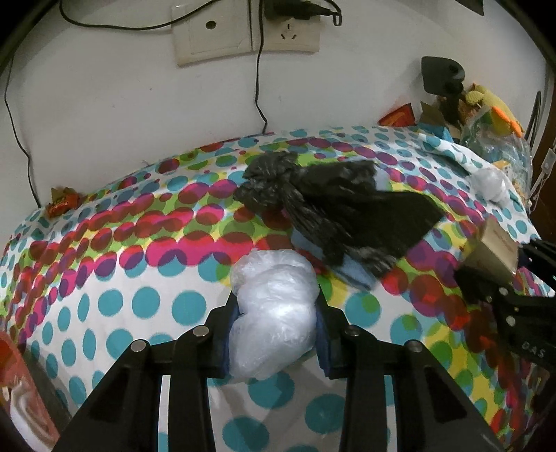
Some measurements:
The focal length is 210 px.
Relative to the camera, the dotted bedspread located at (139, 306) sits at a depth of 12.2 centimeters.
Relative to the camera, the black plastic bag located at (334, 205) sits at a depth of 10.8 centimeters.
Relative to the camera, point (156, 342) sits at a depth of 10.7 centimeters.
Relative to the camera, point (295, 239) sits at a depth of 14.8 centimeters.
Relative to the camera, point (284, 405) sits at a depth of 8.8 centimeters.
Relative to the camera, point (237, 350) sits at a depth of 8.0 centimeters.
